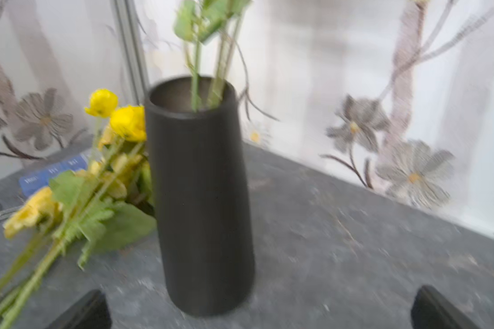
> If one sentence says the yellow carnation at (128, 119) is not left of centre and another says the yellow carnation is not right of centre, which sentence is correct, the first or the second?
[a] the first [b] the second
[b]
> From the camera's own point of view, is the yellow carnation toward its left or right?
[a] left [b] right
[a]
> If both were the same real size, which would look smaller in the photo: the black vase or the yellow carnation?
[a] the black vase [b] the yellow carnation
[b]
